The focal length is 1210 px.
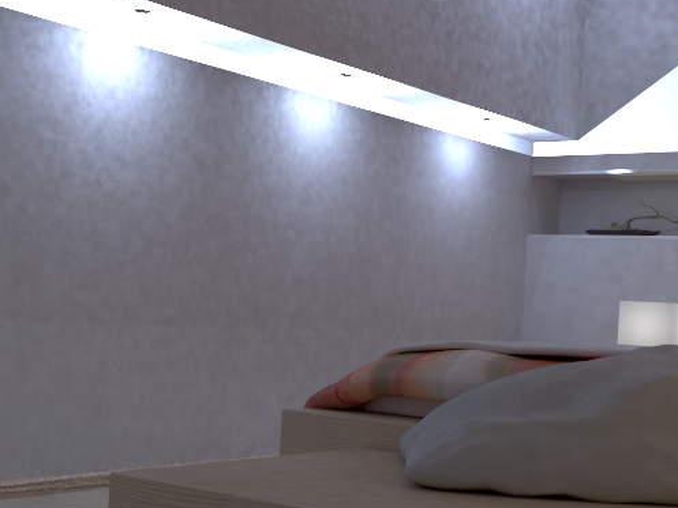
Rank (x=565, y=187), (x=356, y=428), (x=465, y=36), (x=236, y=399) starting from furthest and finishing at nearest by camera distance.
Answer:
(x=565, y=187) > (x=465, y=36) > (x=236, y=399) > (x=356, y=428)

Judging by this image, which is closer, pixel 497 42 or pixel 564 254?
pixel 497 42

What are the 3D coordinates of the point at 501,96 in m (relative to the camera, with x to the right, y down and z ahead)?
(0.65, -0.63, 4.87)

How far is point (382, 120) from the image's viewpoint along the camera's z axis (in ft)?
15.1

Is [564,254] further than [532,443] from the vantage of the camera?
Yes

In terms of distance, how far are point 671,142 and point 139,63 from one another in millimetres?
2509

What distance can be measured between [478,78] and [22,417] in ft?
7.54

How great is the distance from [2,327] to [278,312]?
114cm

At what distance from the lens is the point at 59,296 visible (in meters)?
3.40

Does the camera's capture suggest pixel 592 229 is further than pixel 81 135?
Yes

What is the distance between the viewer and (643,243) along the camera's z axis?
519cm

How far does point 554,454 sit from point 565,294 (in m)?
3.70

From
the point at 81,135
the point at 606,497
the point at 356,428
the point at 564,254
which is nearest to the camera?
the point at 606,497

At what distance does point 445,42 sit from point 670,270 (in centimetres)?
143

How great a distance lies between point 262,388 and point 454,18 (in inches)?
62.4

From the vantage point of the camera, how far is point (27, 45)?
3.31m

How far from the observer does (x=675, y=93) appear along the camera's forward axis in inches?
203

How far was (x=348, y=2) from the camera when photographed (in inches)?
160

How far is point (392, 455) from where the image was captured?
85.8 inches

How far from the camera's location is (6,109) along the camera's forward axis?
326 cm

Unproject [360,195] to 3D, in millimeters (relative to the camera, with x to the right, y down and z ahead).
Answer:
(81, -216, 4514)

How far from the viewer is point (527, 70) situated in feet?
16.5

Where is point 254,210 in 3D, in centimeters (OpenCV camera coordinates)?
(-28, -14, 404)
